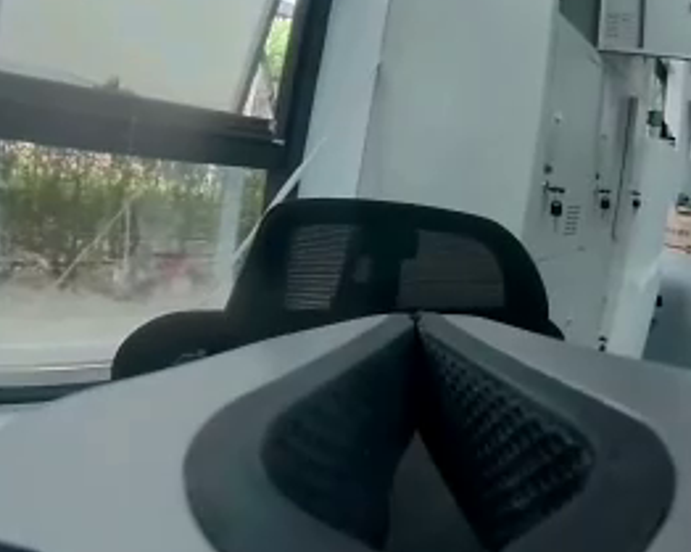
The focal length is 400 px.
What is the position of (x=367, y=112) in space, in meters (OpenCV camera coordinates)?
(0.047, -0.386, 0.903)

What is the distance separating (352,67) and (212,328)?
79.1 centimetres

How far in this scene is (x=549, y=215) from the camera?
691mm

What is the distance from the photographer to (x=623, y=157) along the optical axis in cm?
96.9

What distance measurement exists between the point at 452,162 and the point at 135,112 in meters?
0.763

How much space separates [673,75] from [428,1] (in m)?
6.682

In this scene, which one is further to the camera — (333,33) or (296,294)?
(333,33)

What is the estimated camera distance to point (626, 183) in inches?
40.32

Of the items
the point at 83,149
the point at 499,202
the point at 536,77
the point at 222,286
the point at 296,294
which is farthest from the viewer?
the point at 222,286

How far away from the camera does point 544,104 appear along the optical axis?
572 mm

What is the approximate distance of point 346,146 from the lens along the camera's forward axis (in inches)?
38.63

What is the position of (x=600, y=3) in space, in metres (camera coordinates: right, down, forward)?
(0.593, -0.594, 0.652)

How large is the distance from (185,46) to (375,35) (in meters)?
0.586

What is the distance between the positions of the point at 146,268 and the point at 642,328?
6.461 ft

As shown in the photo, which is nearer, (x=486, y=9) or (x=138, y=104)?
(x=486, y=9)

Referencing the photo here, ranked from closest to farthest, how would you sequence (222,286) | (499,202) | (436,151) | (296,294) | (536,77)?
(296,294)
(536,77)
(499,202)
(436,151)
(222,286)

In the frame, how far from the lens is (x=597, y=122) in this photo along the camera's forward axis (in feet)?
2.479

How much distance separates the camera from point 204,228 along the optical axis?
4.162 ft

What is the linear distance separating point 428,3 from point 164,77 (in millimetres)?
792

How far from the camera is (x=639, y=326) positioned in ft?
5.123

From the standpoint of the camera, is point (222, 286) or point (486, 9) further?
point (222, 286)

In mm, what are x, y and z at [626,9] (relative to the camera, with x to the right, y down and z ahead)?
(647, -568, 626)

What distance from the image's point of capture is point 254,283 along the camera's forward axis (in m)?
0.392
